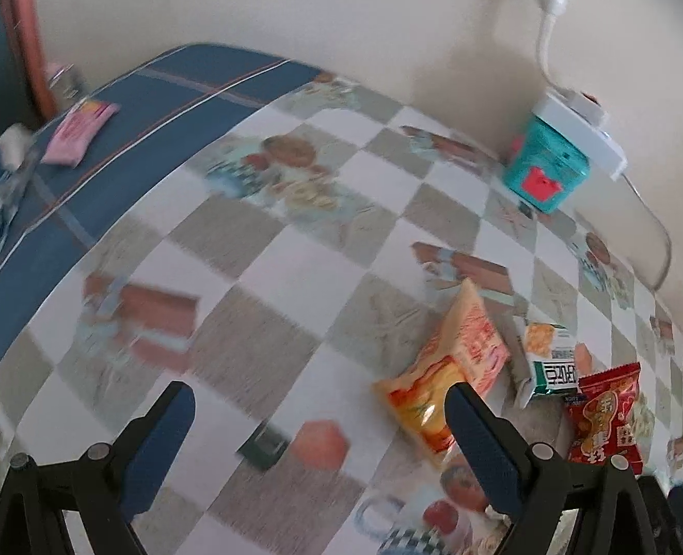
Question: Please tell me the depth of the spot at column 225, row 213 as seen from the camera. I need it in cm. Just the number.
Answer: 22.2

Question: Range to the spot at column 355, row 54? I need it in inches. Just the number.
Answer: 13.8

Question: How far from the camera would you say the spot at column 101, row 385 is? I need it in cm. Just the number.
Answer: 14.2

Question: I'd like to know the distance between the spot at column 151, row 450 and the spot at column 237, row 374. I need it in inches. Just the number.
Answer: 4.0

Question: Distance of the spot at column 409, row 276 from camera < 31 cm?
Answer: Yes.

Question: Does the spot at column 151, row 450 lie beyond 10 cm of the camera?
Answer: No.

